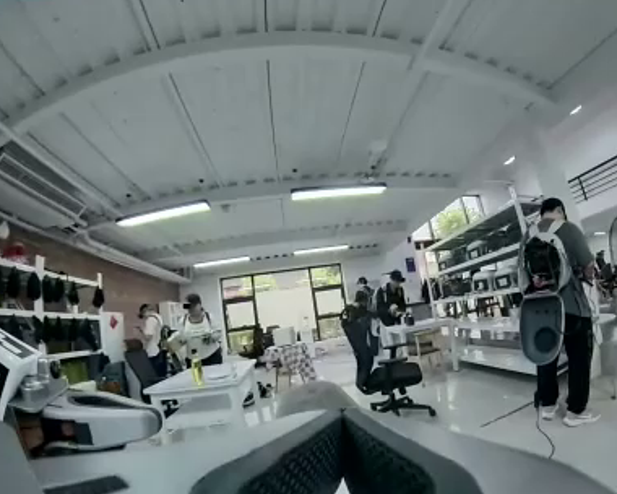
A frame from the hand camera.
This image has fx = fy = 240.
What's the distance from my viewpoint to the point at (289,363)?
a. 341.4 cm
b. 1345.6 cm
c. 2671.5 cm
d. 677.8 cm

a

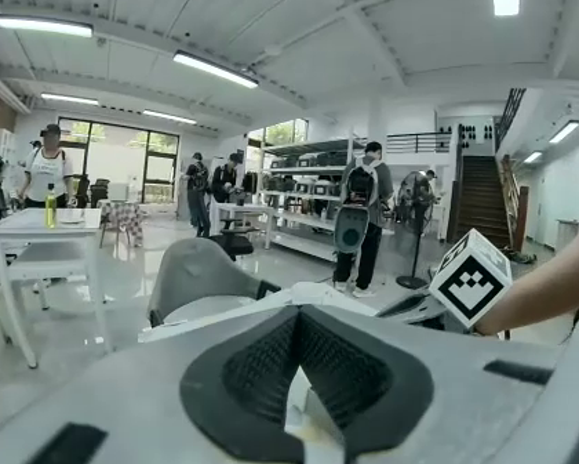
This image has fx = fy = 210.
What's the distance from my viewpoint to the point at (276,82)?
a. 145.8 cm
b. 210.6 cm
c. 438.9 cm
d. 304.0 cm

d

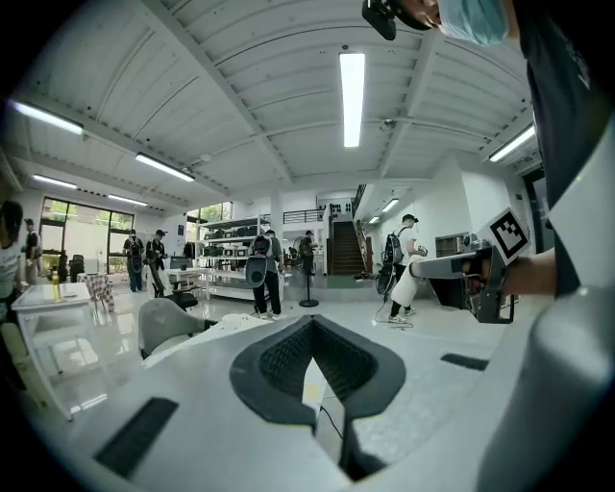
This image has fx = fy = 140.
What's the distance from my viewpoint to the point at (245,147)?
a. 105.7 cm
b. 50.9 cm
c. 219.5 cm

c

